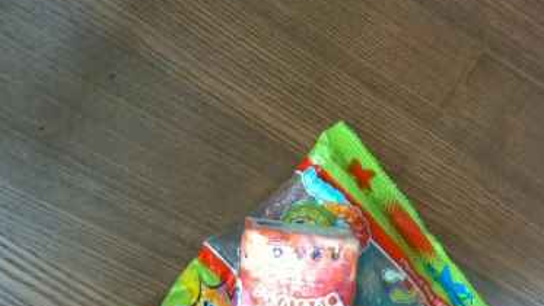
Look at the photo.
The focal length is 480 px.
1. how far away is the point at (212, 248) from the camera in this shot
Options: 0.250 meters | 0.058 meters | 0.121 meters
0.250 meters
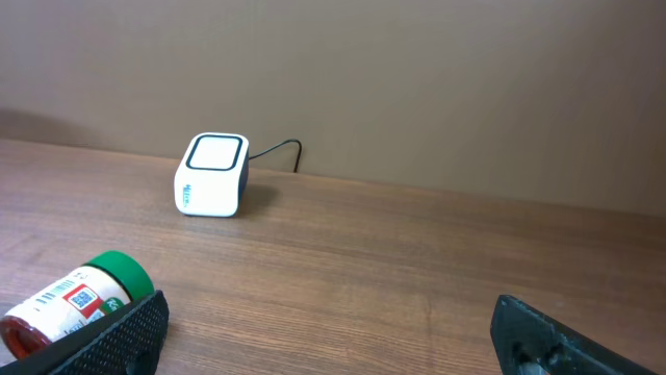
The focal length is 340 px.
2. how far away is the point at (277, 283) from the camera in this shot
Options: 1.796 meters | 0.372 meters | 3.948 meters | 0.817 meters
0.372 meters
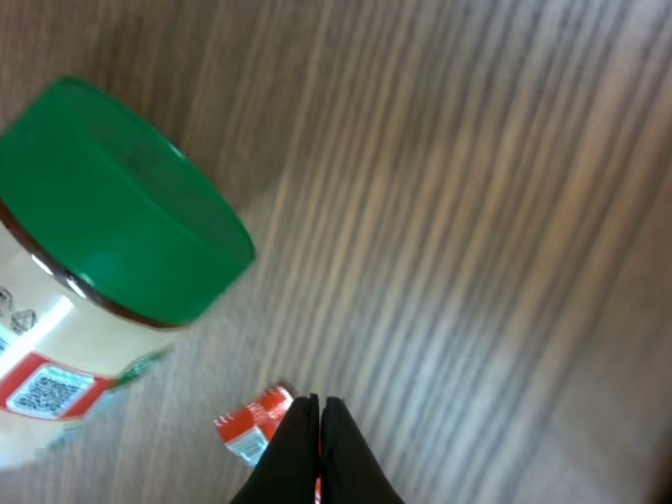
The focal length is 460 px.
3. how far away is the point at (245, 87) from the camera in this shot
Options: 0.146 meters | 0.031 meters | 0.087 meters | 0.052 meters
0.146 meters
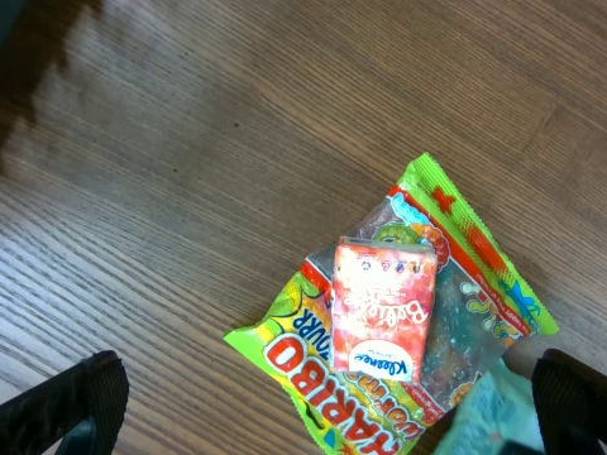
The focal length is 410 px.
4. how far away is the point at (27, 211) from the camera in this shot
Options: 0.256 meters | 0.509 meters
0.256 meters
